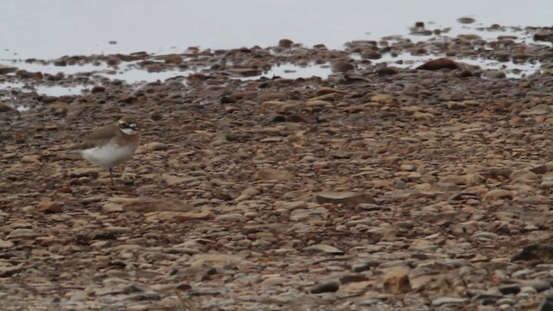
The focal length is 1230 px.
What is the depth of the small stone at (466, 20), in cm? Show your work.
Edges: (456, 20), (475, 20)
Actual size ≈ 39.2 cm
Apparent size = 475 - 456 = 19 px
Distance = focal length × actual size / apparent size = 1230 × 39.2 / 19 = 2537.7 cm
